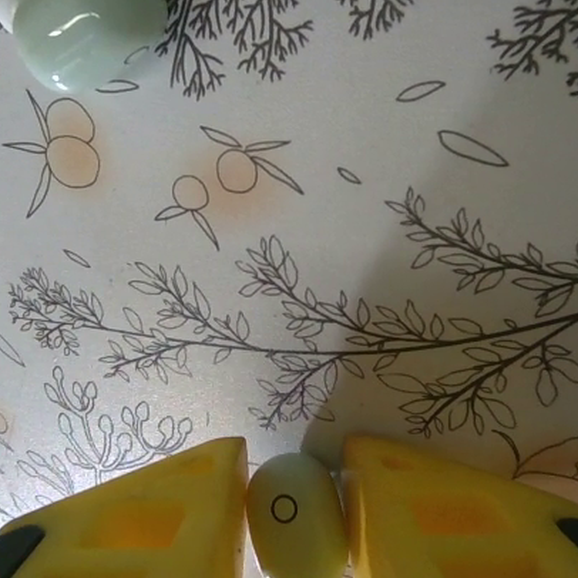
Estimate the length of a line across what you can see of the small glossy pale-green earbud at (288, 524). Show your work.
True size ≈ 1.5 cm
Edge pixels: (249, 530), (344, 517)
Size in pixels = √((344 - 249)² + (530 - 517)²) = 96 px
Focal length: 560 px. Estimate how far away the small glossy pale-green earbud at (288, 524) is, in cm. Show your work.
Distance = focal length × true size / size in pixels = 560 × 1.5 / 96 = 8.8 cm
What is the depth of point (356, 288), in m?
0.082
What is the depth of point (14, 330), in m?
0.113
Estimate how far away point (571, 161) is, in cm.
6.6
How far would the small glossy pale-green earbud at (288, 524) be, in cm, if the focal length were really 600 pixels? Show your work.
Distance = focal length × true size / size in pixels = 600 × 1.5 / 96 = 9.4 cm
